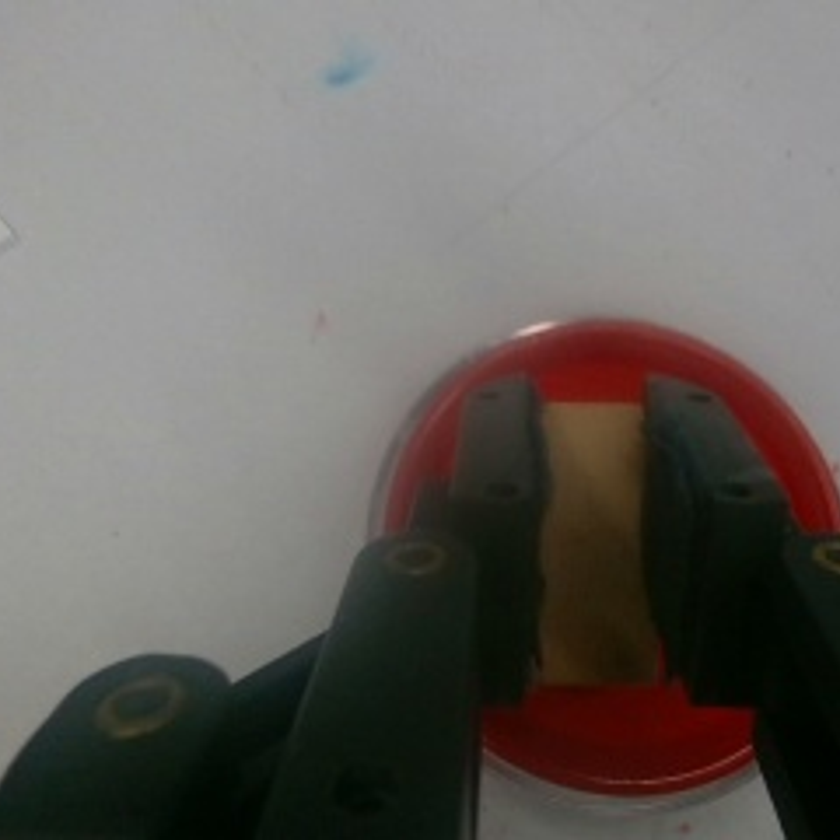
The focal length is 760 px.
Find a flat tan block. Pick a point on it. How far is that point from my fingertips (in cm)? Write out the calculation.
Where the fingertips would meet: at (583, 478), depth ≈ 11.2 cm
Flat tan block: at (593, 540), depth ≈ 9.5 cm
Ahead = object depth - fingertip depth = 9.5 - 11.2 = -1.7 cm
Right of the fingertips ≈ 0.0 cm
Down from the fingertips ≈ 0.7 cm
Total distance = √(ahead² + right² + down²) = √((-1.7)² + 0.0² + 0.7²) = 1.8 cm
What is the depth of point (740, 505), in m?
0.076
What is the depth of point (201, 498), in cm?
12.9
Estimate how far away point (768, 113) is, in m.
0.171
